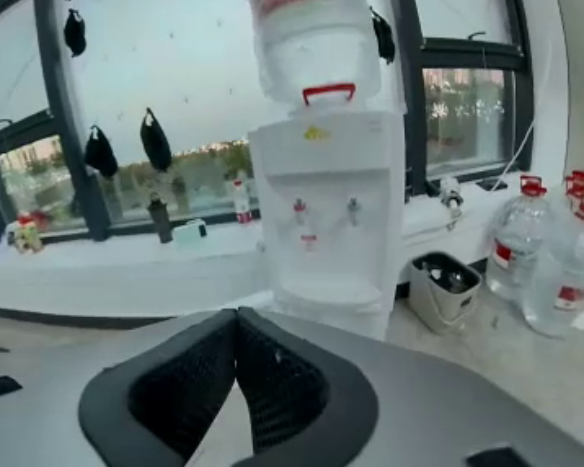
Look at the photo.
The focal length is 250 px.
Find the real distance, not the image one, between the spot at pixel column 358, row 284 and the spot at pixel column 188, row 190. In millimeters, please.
Around 907 millimeters, point to point.
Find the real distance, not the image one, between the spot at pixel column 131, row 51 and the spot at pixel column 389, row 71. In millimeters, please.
Around 1210 millimeters, point to point.
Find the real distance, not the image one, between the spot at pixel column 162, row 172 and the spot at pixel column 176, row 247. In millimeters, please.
Around 391 millimeters, point to point.
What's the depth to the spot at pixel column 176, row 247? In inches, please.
It's roughly 39.2 inches from the lens.
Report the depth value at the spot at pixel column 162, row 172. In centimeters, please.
Maybe 106.1 centimeters.
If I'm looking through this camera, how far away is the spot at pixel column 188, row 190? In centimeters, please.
I'd estimate 112.6 centimeters.
